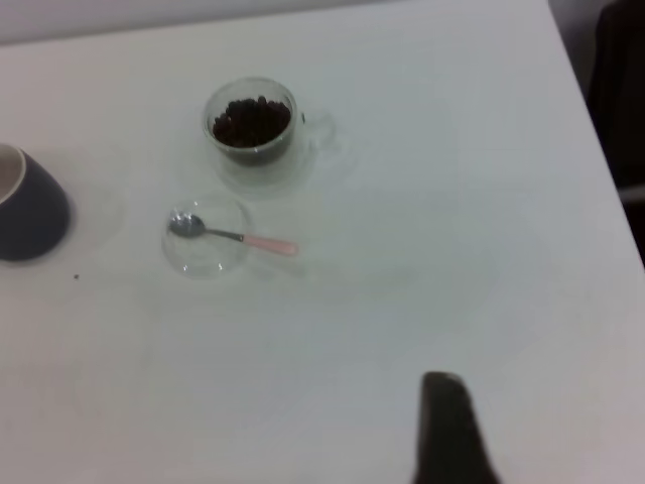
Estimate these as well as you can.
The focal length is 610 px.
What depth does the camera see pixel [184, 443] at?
The camera is 49.6 cm from pixel [184, 443].
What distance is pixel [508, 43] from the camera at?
66.5 cm from the camera.
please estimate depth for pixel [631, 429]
The camera is 47.1 cm from pixel [631, 429].
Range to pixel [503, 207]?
57.1 cm from the camera.
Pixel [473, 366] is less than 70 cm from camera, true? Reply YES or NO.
YES
